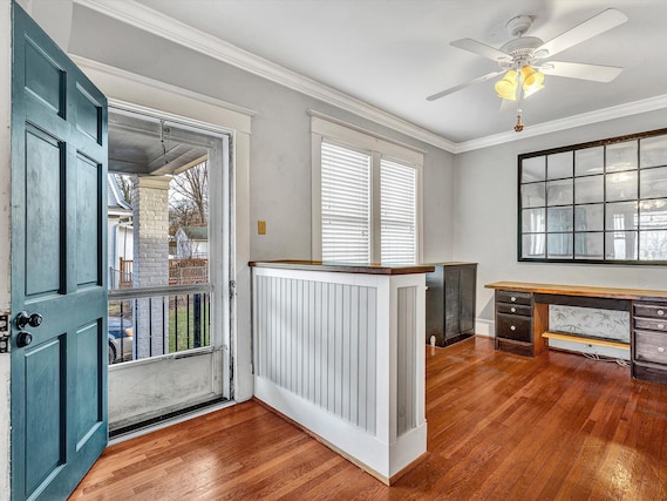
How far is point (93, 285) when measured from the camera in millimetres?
2045

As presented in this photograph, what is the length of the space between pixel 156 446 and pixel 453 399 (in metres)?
2.13

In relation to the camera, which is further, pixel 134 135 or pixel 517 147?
pixel 517 147

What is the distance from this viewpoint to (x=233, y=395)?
2786 mm

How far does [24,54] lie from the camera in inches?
56.0

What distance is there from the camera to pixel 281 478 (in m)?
1.87

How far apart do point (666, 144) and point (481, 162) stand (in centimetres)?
194

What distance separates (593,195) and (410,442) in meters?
3.57

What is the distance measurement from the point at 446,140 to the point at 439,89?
1636mm

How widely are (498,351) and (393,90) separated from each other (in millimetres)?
3105

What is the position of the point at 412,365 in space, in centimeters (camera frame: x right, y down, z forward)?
(45, 65, 195)

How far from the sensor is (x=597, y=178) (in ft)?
12.5

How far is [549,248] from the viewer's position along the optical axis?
13.7 ft

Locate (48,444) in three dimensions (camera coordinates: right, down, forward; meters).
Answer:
(-1.28, 0.88, 1.64)

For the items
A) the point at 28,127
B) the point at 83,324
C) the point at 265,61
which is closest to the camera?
the point at 28,127

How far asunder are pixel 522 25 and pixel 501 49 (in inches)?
7.3

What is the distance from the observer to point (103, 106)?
6.86 ft

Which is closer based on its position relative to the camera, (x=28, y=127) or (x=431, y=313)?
(x=28, y=127)

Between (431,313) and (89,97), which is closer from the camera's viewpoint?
(89,97)

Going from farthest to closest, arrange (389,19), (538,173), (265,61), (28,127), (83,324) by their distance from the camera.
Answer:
1. (538,173)
2. (265,61)
3. (389,19)
4. (83,324)
5. (28,127)

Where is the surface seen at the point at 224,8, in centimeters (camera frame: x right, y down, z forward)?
(-68, -152, 223)

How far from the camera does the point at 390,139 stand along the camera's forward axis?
4.02 m

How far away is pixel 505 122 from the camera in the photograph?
13.5 ft
